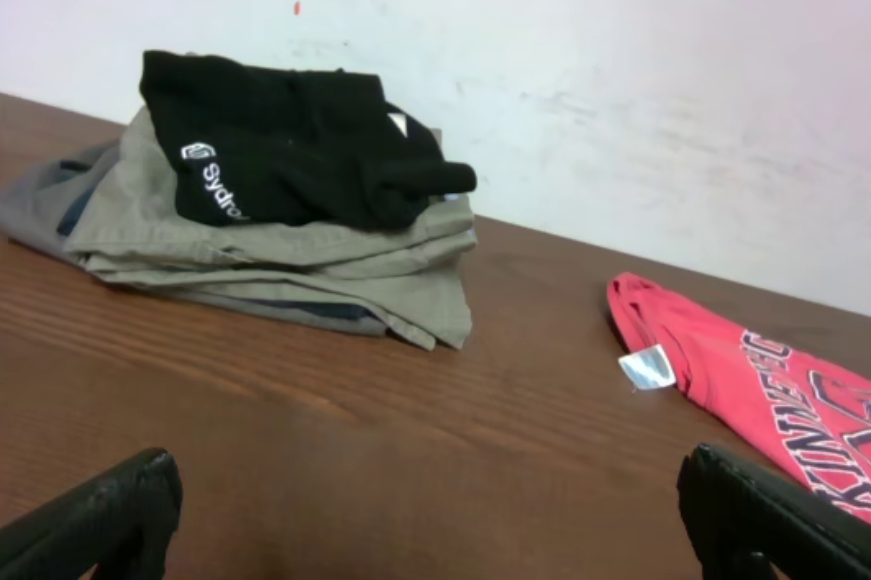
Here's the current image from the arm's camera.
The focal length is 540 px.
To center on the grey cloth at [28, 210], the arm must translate left.
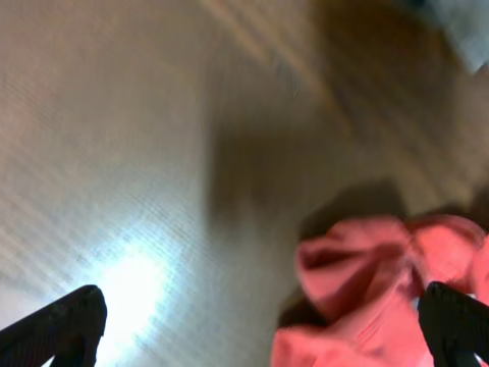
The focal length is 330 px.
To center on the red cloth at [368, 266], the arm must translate right.
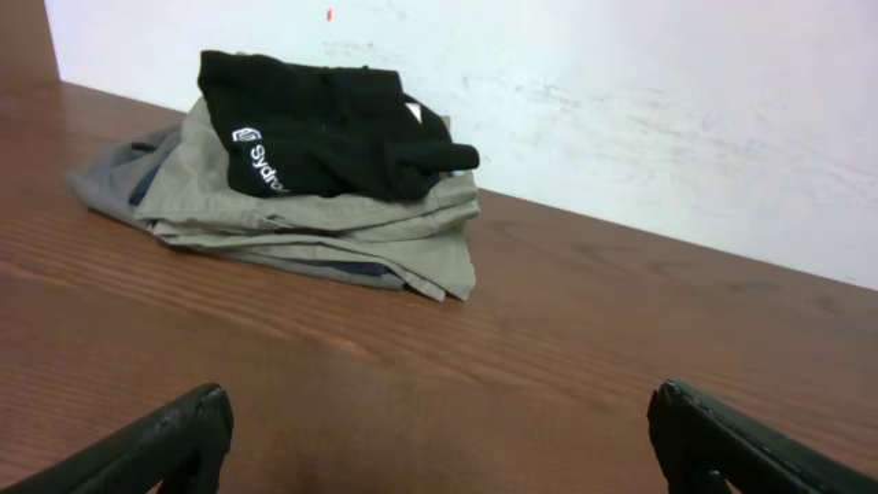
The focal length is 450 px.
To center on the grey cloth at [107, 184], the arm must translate left.
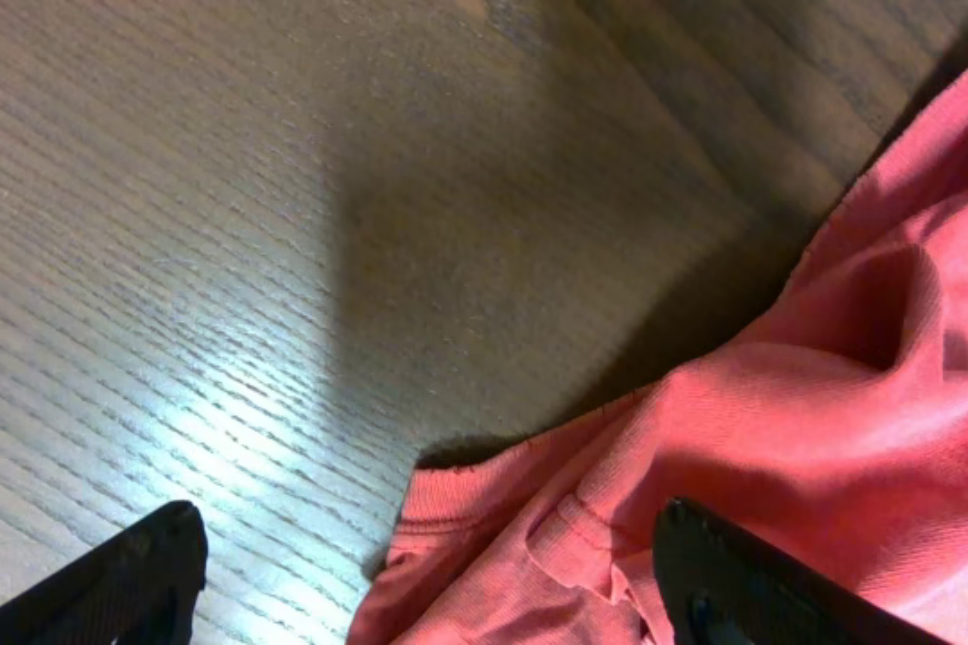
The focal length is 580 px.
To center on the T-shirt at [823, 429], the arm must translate right.
